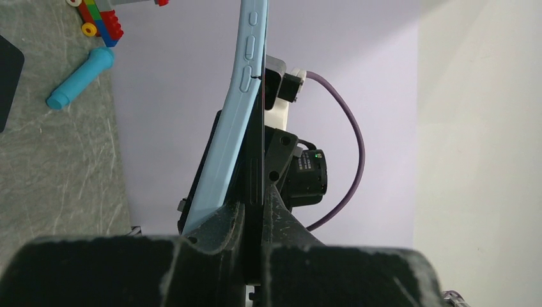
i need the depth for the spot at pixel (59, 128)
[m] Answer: 0.52 m, roughly.
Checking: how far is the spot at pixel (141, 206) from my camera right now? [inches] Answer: Estimated at 32 in.
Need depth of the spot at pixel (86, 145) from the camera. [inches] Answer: Close to 24 in.
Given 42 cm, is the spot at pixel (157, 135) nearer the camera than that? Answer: no
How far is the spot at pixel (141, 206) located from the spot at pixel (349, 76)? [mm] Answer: Estimated: 717 mm.
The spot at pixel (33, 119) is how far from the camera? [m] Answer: Depth: 0.47 m.
